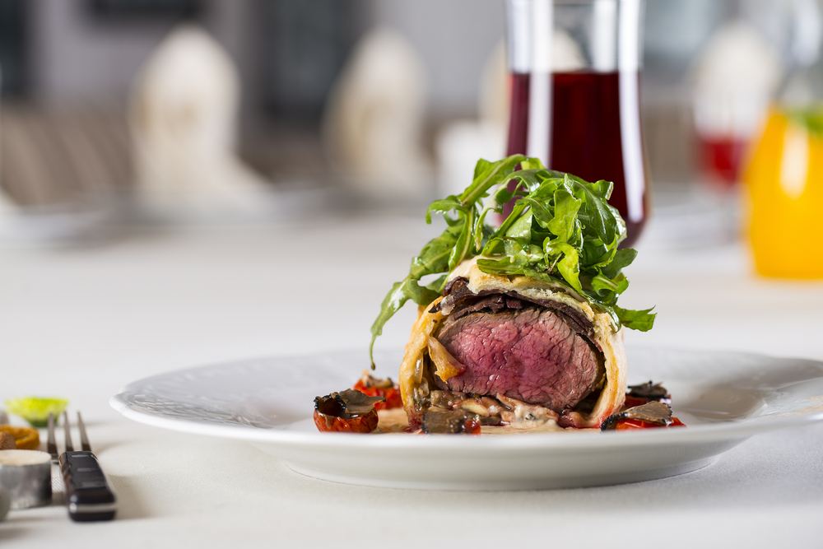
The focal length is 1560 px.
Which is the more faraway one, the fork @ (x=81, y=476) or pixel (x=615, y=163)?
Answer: pixel (x=615, y=163)
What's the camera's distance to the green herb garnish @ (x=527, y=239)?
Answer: around 68.4 cm
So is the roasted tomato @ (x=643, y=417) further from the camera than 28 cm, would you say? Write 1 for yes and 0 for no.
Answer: 1
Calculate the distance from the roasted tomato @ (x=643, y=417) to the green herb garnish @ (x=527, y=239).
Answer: around 9.9 cm
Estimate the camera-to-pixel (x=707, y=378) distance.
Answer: around 77.6 cm
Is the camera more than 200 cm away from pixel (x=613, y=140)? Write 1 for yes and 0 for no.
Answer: 0
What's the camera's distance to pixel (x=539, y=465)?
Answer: around 59.4 cm
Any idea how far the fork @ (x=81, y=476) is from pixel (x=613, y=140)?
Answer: around 41.8 cm
